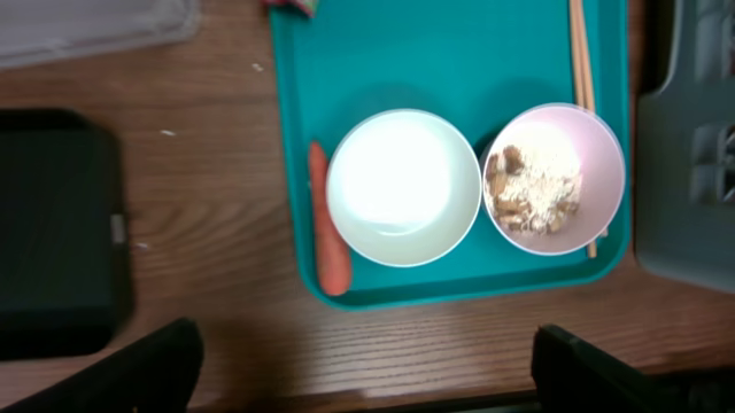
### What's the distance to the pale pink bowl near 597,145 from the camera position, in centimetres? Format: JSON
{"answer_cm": 30.7}

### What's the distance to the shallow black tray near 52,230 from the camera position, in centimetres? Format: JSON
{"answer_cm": 31.0}

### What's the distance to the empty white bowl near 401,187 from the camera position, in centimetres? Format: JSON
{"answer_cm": 32.6}

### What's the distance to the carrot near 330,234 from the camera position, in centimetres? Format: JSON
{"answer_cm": 30.6}

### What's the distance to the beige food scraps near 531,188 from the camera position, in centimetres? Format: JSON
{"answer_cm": 31.3}

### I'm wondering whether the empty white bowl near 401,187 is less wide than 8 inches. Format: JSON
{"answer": true}

